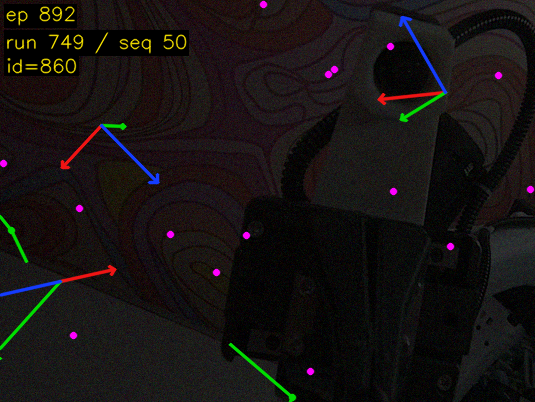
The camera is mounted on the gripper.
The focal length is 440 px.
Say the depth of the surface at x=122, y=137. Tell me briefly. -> Approximately 0.758 m.
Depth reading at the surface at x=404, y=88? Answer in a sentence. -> I'd say 0.153 m.
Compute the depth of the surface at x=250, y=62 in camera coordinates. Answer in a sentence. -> The camera is 0.689 m from the surface at x=250, y=62.
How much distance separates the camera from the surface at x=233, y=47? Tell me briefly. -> Close to 0.687 m.
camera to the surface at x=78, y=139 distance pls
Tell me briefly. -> Roughly 0.772 m.
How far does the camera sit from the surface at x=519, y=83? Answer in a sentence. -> It's 0.630 m away.
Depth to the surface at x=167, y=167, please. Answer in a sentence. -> The surface at x=167, y=167 sits about 0.761 m away.
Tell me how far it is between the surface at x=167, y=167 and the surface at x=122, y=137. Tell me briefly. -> About 0.075 m apart.
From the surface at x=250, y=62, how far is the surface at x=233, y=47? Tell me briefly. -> About 0.031 m.
